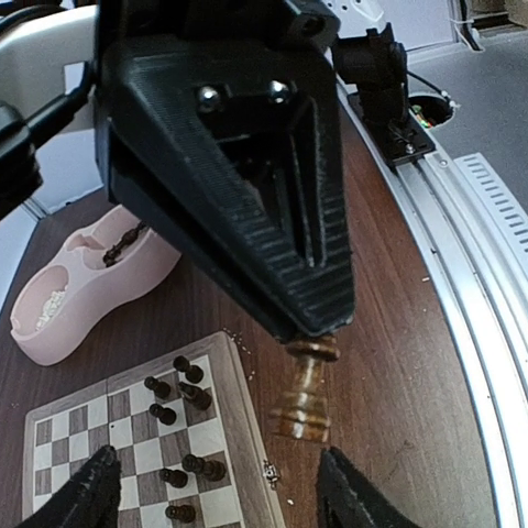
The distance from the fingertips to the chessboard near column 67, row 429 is 34 cm.
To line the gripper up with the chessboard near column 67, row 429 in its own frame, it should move 17 cm to the left and 22 cm down.
